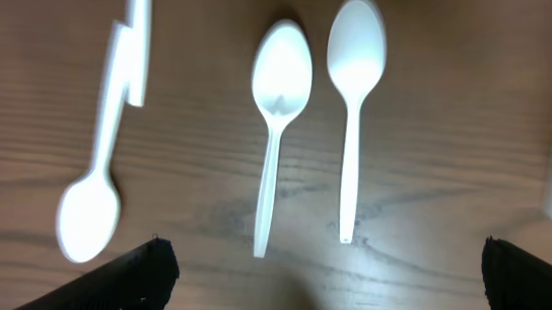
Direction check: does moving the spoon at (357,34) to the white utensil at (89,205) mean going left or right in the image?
left
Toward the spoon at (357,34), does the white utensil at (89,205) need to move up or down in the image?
up
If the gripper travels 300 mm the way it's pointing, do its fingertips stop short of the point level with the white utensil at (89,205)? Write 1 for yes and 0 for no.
0
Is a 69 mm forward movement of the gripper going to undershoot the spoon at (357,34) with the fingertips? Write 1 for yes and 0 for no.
1
